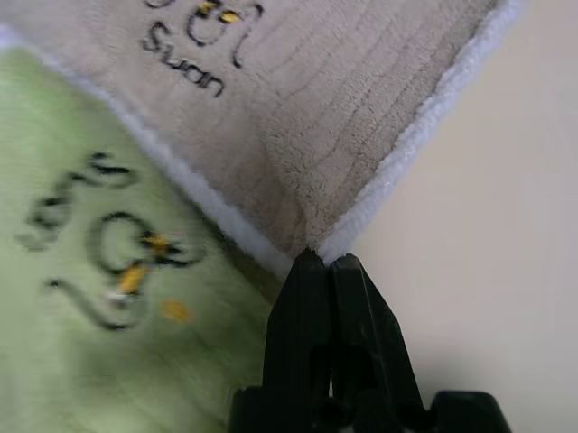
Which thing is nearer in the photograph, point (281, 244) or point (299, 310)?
point (299, 310)

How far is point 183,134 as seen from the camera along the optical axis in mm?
171

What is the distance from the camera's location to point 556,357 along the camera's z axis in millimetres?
128

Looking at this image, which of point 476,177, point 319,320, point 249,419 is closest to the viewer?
point 249,419

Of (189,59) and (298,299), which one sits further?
(189,59)

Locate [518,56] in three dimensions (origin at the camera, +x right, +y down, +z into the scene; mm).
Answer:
(89, -64, 135)

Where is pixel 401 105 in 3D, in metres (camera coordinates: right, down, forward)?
(0.053, -0.055, 0.169)

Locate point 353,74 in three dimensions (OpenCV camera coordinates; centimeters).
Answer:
(3.1, -7.3, 17.6)

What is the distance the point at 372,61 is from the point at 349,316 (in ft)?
0.437

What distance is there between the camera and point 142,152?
16.5 cm

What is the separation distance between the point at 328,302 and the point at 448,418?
45mm

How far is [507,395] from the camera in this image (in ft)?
0.423

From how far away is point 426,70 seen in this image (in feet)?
0.566

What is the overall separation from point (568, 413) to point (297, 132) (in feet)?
0.513

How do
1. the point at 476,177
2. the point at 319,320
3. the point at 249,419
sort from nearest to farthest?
the point at 249,419 < the point at 319,320 < the point at 476,177

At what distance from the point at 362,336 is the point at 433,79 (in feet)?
0.444

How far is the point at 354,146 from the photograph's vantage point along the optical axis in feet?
0.549

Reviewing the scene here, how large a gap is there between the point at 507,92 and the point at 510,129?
15 mm

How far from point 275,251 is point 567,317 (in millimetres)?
116

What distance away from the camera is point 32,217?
0.494ft

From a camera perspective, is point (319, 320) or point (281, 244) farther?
point (281, 244)

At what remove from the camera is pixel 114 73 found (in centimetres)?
16.9

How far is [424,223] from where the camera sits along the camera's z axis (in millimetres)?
138
